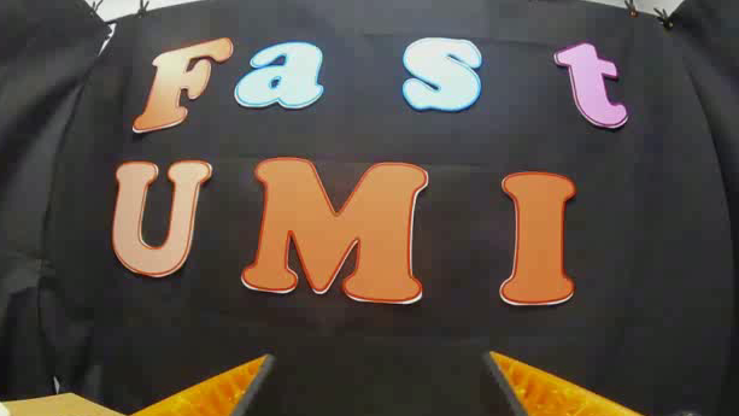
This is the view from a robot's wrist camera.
Query: What distance is there between the spot at (x=299, y=343) and the spot at (x=678, y=288)?
1: 124.1 centimetres
2: 85.8 centimetres
Result: 2: 85.8 centimetres
Query: What distance is there between the spot at (x=65, y=229) and the spot at (x=329, y=147)?
1: 87.5 centimetres
2: 151.2 centimetres
Result: 1: 87.5 centimetres
Query: How far is the spot at (x=299, y=343) from where the picture was taken?
1: 362.3 centimetres
2: 76.7 centimetres
3: 166.7 centimetres
4: 787.5 centimetres
Result: 2: 76.7 centimetres
Query: Please tell me the depth of the spot at (x=65, y=229) as seen from the camera.
1: 95.1 centimetres
2: 49.4 centimetres
Result: 1: 95.1 centimetres
Query: Next, the distance between the spot at (x=309, y=322) and the spot at (x=93, y=60).
1: 206.8 centimetres
2: 135.0 centimetres
3: 484.8 centimetres
4: 316.6 centimetres
Result: 2: 135.0 centimetres
